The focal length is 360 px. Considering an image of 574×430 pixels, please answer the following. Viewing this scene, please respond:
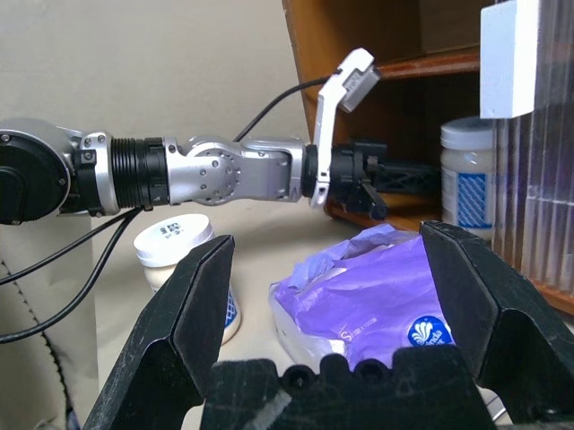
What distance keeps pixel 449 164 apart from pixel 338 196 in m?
0.090

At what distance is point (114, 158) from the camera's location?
0.257 m

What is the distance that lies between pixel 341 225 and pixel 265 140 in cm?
15.2

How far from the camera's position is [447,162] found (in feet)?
0.862

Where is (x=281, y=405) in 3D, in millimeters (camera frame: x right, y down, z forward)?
(-1, 31, 57)

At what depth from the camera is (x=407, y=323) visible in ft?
0.604

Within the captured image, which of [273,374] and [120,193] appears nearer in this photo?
[273,374]

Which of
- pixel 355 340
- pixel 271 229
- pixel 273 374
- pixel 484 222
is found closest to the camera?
pixel 273 374

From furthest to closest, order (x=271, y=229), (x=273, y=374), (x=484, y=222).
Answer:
1. (x=271, y=229)
2. (x=484, y=222)
3. (x=273, y=374)

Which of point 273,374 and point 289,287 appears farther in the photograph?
point 289,287

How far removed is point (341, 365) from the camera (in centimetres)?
6.3

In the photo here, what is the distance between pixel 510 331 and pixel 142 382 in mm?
70

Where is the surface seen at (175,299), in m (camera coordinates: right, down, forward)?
(-0.023, 0.018, 0.075)

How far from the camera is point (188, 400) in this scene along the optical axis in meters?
0.074

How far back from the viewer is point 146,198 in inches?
10.78

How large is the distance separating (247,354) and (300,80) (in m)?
0.269

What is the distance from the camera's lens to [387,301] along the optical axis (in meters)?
0.185

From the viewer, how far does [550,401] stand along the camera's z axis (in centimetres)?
6.1

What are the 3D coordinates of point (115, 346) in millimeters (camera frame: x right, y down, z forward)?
(-136, 105, 278)

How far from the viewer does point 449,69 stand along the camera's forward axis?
0.237 metres

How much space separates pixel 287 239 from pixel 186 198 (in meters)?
0.138

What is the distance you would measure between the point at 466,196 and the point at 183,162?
8.39 inches
